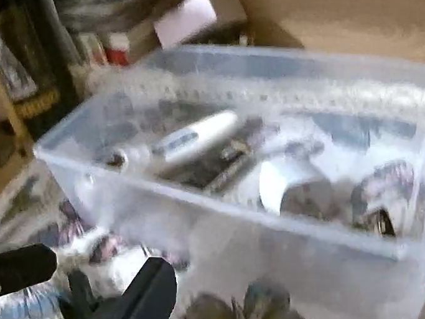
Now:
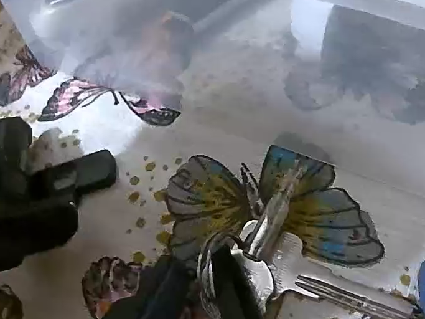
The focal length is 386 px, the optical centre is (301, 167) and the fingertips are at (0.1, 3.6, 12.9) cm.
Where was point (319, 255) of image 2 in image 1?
out of view
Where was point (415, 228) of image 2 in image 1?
out of view
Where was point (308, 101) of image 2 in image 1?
[275, 252]
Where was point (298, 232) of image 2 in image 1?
out of view
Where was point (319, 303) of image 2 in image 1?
out of view
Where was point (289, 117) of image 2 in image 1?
[262, 264]
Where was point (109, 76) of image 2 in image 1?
[138, 234]
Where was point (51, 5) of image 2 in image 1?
[90, 180]
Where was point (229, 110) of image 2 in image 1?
[223, 260]
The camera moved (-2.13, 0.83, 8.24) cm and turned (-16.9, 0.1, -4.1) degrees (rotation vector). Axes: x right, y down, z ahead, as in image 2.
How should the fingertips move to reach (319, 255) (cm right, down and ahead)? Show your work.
Same point in image 1: out of view, so can't triangulate
Estimated depth ≈ 12.1 cm
Right of the camera = (x − centre x) × depth ÷ focal length = (319 − 301) × 12.1 ÷ 386 = 0.6 cm
Down from the camera = (y − centre y) × depth ÷ focal length = (255 − 167) × 12.1 ÷ 386 = 2.8 cm
Offset = (right, down, depth) − fingertips = (0.6, 2.8, 12.1) − (0.1, 3.6, 12.9) = (0.5, -0.8, -0.8) cm
If I closed now, would that point be between the fingertips? maybe
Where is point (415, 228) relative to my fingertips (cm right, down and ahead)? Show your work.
Same point in image 1: out of view, so can't triangulate
Estimated depth ≈ 12.3 cm
Right of the camera ≈ 3.8 cm
Down from the camera ≈ 2.0 cm
Offset = (right, down, depth) − fingertips = (3.8, 2.0, 12.3) − (0.1, 3.6, 12.9) = (3.7, -1.6, -0.6) cm
If I closed now, would that point be between the fingertips? maybe
